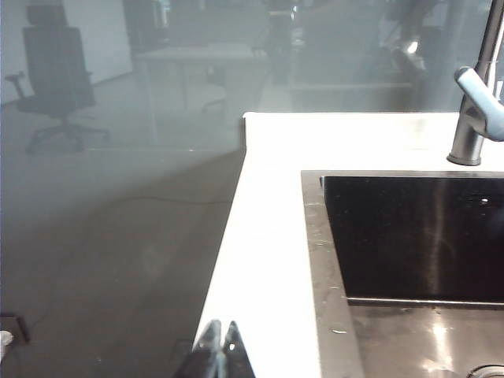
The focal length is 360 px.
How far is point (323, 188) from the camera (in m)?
0.498
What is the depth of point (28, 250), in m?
0.768
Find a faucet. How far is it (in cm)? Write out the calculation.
Position in the image: (482, 113)
Endpoints: (474, 165), (486, 26)
Size in pixels = sqrt((486 - 474)**2 + (165 - 26)**2) = 140 px
Real size ~ 19.0 cm
Distance from the camera = focal length * real size / size in pixels = 360 * 19.0 / 140 = 48.9 cm
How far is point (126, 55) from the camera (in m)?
0.585
